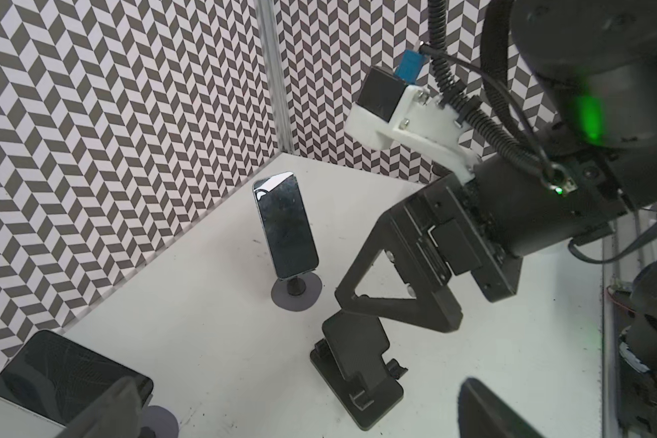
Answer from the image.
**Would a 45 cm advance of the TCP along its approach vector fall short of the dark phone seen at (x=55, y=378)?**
No

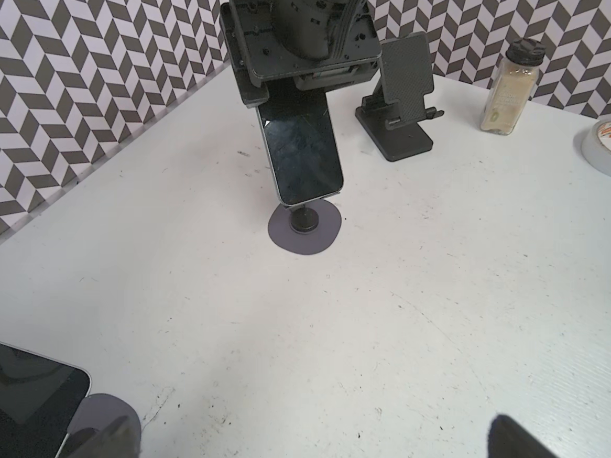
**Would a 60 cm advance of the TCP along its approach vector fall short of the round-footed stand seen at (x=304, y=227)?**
No

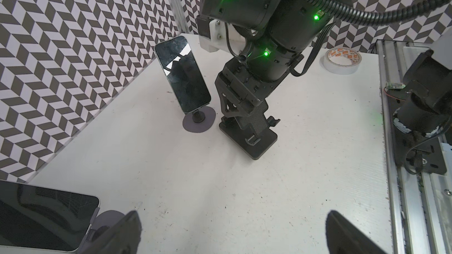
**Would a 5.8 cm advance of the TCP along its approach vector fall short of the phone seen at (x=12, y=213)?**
Yes

